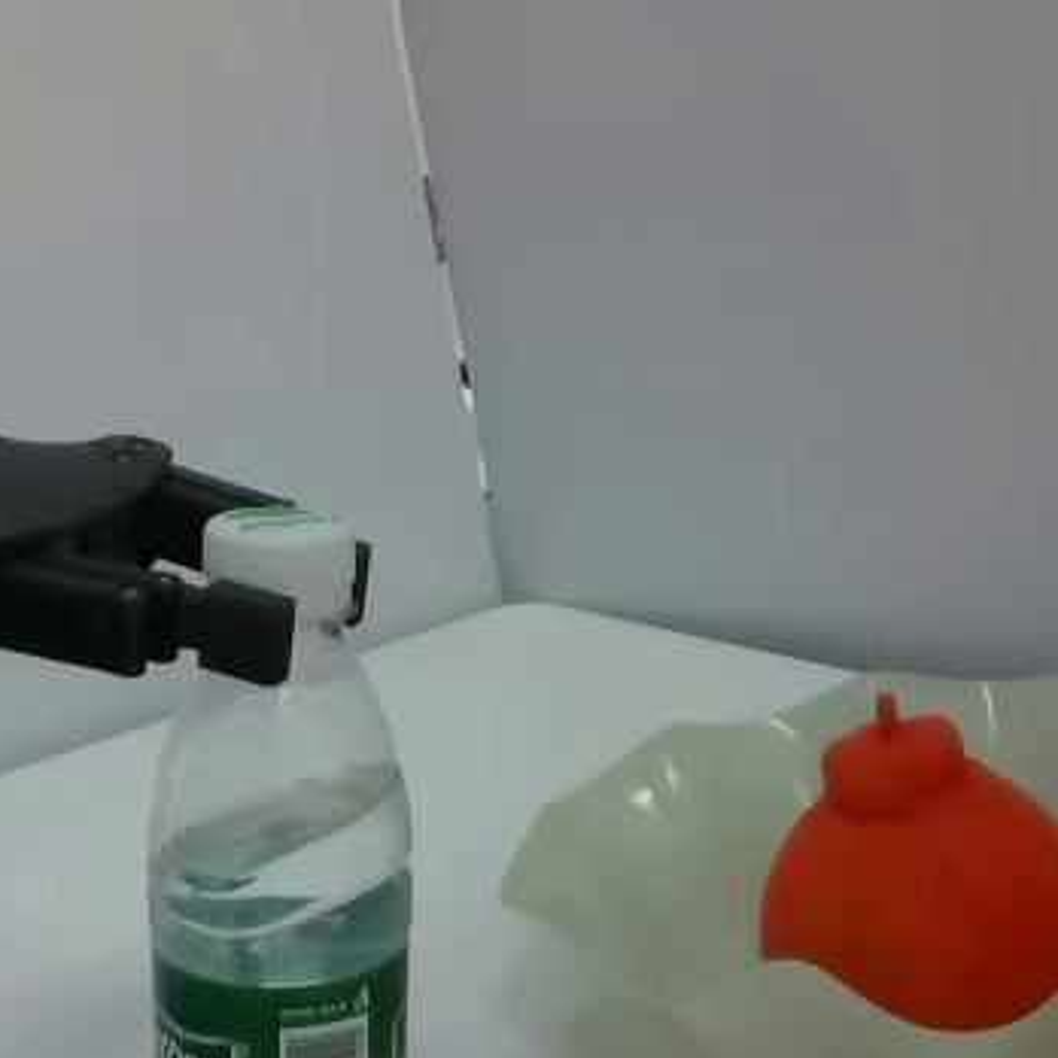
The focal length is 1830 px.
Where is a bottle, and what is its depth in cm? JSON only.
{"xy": [281, 834], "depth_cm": 39.7}
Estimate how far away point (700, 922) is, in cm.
54.5
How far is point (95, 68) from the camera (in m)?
0.863
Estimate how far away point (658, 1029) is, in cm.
52.1
